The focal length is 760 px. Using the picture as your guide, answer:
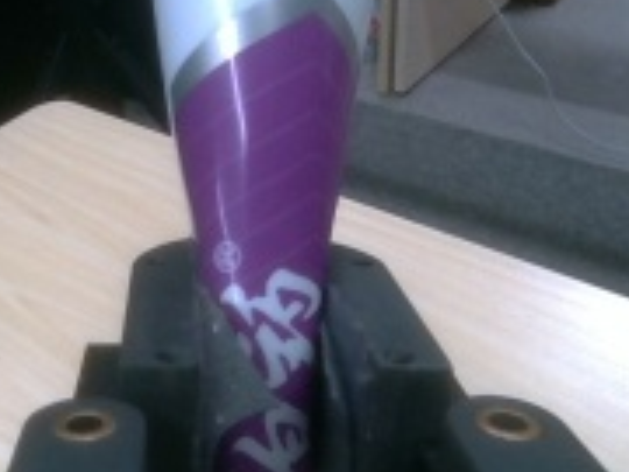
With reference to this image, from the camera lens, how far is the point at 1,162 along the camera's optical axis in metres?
0.499

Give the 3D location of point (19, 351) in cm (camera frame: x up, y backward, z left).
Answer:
(-5.9, -36.7, 15.0)

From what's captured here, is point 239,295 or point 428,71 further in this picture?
point 428,71

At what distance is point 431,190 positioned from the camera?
63.45 inches

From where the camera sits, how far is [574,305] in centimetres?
39.0

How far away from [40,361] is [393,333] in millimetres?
319

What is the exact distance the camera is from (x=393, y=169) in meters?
1.711

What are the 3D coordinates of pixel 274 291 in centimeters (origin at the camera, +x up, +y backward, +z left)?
(-0.6, -8.7, 0.5)

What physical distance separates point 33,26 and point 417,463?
3.600ft

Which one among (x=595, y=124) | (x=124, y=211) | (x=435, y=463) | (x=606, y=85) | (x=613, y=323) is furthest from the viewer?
(x=606, y=85)

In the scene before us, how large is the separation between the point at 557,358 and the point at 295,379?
29.9cm

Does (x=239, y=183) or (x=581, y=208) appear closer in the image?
(x=239, y=183)

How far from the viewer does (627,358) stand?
0.365 metres

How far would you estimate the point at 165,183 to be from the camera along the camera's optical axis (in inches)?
18.75

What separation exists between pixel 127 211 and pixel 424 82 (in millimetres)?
1438

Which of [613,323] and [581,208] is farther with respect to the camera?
[581,208]

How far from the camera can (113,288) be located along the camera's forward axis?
1.318ft

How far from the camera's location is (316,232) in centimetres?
9.0

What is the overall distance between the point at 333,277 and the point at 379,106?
167.3cm

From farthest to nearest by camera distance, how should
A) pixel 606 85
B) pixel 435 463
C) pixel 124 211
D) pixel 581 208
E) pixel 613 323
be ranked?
pixel 606 85, pixel 581 208, pixel 124 211, pixel 613 323, pixel 435 463

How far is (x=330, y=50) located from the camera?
0.090 metres

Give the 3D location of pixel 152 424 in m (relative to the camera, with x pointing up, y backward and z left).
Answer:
(-0.019, -0.073, 0.016)

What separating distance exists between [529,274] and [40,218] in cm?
28.1
